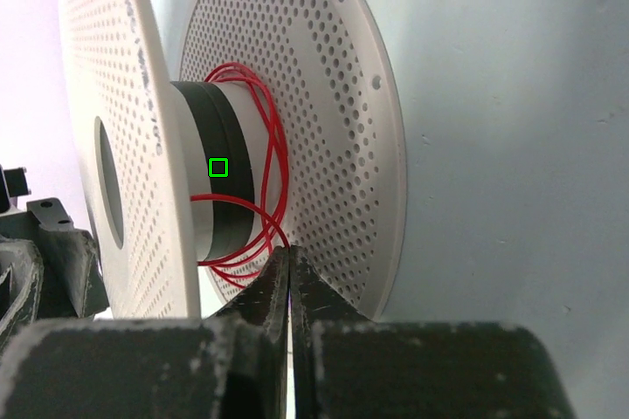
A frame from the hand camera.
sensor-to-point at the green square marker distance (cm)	14.7
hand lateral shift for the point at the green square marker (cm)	left by 2.8
